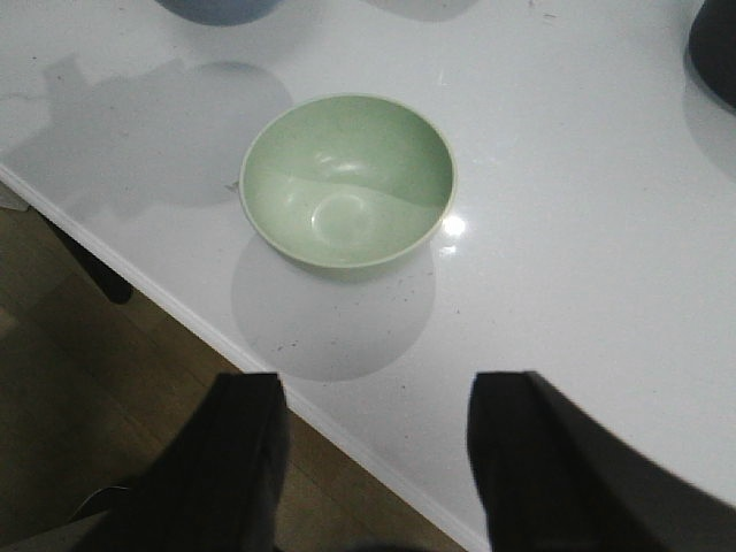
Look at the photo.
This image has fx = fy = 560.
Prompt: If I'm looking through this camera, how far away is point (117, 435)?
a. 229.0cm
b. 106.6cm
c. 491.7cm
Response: b

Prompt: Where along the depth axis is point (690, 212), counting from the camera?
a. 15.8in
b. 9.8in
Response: a

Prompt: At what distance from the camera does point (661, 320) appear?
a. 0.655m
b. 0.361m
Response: b

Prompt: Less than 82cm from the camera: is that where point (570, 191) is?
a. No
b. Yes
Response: b

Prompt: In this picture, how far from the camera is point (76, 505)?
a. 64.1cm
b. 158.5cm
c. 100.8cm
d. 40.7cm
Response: c

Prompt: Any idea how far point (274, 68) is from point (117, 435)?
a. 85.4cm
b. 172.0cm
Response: a

